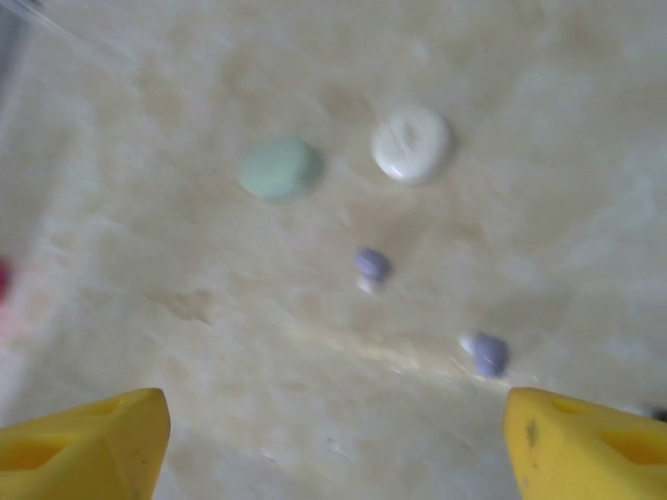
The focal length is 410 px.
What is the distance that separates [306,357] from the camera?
27.3 centimetres

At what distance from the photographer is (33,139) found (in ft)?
1.779

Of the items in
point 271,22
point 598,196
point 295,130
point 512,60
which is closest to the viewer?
point 598,196

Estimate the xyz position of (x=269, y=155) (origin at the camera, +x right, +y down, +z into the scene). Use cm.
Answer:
(-4.7, -7.2, 29.8)

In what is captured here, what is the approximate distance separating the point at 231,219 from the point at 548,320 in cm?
23.9

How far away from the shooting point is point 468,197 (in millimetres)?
249

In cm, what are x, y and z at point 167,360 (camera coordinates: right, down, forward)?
(-13.5, 8.6, 33.1)

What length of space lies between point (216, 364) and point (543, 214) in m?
0.243

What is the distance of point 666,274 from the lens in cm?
19.5

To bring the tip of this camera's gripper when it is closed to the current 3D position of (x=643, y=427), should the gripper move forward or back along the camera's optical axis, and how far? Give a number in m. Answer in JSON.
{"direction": "back", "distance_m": 0.023}

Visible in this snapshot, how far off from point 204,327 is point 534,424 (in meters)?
0.279

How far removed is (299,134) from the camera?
32.4 cm

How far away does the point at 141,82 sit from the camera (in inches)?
17.76

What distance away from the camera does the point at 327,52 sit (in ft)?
1.090

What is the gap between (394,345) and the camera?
247mm

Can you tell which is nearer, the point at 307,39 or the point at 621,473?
the point at 621,473

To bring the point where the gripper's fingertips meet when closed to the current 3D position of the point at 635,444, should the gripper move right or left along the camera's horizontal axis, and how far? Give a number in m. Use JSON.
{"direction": "right", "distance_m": 0.052}

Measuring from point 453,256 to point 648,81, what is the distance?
139 mm

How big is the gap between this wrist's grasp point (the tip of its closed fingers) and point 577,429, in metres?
0.048

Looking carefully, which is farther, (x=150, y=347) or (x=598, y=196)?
(x=150, y=347)

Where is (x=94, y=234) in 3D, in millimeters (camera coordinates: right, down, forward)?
(-248, -20, 421)

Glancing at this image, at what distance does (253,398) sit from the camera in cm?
28.4

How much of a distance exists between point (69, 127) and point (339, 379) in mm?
476

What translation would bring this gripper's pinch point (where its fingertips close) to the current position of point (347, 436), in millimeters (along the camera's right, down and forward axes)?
(8, 75, 153)

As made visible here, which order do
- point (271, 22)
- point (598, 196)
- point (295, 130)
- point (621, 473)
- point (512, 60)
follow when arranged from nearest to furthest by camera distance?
point (621, 473) → point (598, 196) → point (512, 60) → point (295, 130) → point (271, 22)

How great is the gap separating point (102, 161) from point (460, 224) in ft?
1.299

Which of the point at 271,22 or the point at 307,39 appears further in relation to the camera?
the point at 271,22
